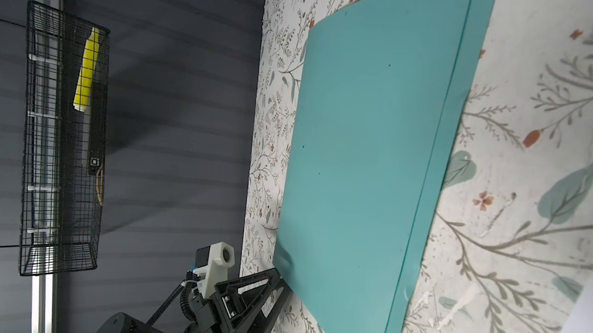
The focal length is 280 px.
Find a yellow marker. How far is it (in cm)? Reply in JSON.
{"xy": [91, 47], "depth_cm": 41.2}
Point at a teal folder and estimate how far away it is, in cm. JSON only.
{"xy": [392, 53], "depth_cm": 23.4}
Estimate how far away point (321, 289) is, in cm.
32.0
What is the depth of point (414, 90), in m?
0.209
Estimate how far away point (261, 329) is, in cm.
36.5
